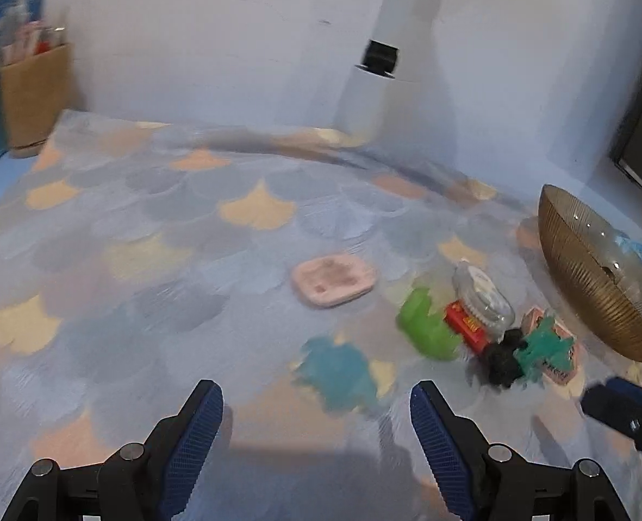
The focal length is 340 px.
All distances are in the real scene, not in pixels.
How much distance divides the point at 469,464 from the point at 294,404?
0.323 ft

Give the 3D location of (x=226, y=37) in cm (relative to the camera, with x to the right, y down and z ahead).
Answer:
(-10.3, -25.8, 30.7)

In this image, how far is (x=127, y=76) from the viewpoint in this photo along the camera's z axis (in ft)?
1.035

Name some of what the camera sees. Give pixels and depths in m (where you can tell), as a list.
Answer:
- brown pen holder [35, 94]
- clear round container [483, 297]
- green toy [426, 324]: 0.193 m
- white lamp post [372, 72]: 0.279 m
- sea-green dinosaur [543, 349]: 0.187 m
- bowl [600, 289]: 0.208 m

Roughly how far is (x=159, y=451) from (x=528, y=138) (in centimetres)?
53.3

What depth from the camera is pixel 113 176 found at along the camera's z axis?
252 millimetres

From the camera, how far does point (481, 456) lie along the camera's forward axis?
6.7 centimetres

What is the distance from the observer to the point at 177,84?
33.5cm

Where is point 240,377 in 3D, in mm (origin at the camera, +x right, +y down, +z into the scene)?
(-39, 56, 151)

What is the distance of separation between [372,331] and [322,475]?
9.3cm

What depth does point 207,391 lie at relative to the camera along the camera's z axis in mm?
101

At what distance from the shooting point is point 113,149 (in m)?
0.277

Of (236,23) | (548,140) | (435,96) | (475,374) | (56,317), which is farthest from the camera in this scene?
(548,140)

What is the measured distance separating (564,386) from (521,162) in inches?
13.93

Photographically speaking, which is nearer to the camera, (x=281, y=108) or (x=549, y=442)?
(x=549, y=442)

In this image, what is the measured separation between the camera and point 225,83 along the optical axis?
34.3 centimetres

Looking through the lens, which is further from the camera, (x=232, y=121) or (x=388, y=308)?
(x=232, y=121)

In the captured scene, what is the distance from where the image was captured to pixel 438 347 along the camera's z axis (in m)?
0.187
